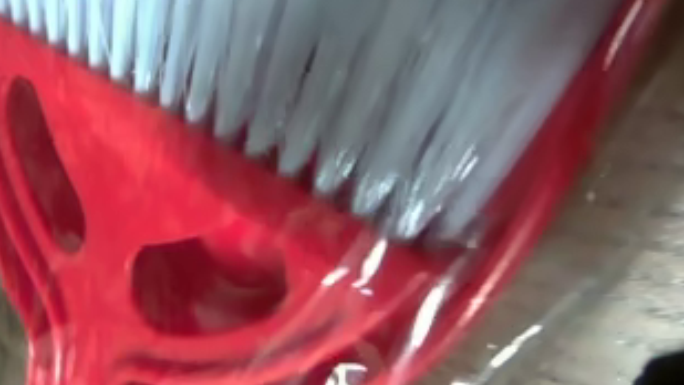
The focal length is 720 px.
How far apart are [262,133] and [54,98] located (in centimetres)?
5.4

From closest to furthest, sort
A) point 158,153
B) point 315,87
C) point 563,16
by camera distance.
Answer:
1. point 563,16
2. point 315,87
3. point 158,153

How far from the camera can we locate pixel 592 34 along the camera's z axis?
7.8 cm

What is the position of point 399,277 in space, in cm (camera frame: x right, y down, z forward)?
(0.7, 1.1, 9.6)

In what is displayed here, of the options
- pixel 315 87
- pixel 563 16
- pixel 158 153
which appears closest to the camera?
pixel 563 16

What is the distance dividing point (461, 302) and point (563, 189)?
1.9cm

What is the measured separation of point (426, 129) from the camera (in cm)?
9.1

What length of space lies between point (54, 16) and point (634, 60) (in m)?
0.101

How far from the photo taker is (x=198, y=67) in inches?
4.38

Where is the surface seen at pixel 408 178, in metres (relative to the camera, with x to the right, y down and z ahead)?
(0.008, -0.002, 0.093)

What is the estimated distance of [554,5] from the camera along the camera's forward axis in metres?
0.079

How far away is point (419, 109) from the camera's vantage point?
9.1 centimetres

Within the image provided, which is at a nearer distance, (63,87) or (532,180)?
(532,180)

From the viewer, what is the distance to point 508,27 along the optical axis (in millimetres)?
82

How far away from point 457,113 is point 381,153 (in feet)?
0.039

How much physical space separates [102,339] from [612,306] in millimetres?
97

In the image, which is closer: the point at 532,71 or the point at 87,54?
the point at 532,71

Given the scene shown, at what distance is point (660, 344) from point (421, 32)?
49 millimetres

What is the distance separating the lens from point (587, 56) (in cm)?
7.9

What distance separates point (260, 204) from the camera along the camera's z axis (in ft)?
0.355

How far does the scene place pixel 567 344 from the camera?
102 millimetres

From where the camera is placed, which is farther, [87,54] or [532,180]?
[87,54]

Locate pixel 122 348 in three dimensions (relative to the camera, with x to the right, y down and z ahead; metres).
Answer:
(-0.044, 0.031, 0.140)
